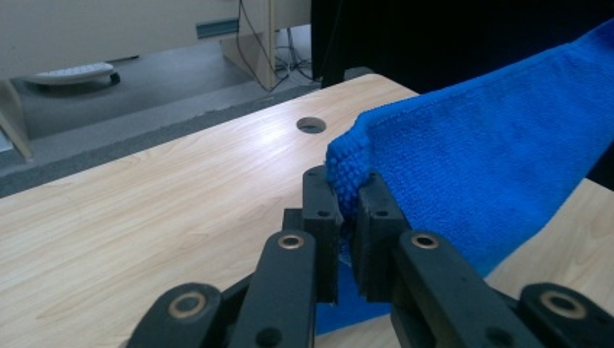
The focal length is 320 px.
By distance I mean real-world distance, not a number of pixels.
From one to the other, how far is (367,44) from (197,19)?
0.799 m

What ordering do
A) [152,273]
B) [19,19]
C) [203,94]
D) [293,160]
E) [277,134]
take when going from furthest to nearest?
[203,94] > [19,19] > [277,134] > [293,160] > [152,273]

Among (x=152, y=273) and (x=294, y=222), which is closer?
(x=294, y=222)

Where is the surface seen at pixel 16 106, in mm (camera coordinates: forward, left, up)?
(1403, 1308, 304)

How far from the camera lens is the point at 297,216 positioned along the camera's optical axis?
0.091 m

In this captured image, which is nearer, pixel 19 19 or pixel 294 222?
pixel 294 222

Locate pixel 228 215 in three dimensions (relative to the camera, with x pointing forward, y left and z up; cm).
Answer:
(36.8, 9.3, -4.8)

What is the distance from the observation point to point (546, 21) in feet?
3.063

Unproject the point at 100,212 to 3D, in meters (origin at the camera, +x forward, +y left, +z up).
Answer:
(0.359, 0.238, -0.044)

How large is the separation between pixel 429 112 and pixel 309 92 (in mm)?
1713

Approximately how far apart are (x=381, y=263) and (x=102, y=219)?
37.1 cm

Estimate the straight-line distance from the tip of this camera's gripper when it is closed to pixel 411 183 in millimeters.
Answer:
37

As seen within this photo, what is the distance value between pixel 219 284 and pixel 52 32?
129.0 centimetres

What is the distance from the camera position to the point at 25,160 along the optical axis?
1222mm

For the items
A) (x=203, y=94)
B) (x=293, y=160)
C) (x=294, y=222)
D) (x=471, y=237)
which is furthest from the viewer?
(x=203, y=94)

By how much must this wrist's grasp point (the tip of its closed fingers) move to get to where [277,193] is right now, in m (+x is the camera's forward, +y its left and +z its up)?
(0.286, 0.048, -0.017)

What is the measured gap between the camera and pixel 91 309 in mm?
279

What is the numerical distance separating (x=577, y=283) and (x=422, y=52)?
117.6 cm

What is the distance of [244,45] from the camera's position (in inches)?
72.22

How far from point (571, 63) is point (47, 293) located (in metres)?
0.456

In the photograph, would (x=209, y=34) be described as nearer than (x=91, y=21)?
No

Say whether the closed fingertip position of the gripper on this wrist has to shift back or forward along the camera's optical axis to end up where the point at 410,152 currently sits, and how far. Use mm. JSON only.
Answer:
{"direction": "forward", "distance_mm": 20}

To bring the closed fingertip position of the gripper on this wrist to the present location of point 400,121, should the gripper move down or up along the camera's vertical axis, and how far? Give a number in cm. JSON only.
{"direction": "up", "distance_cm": 3.0}

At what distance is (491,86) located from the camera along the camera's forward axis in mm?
171

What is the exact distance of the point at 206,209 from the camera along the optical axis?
1.220 ft

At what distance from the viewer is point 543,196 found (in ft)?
0.569

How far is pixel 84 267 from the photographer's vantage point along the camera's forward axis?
30.7 cm
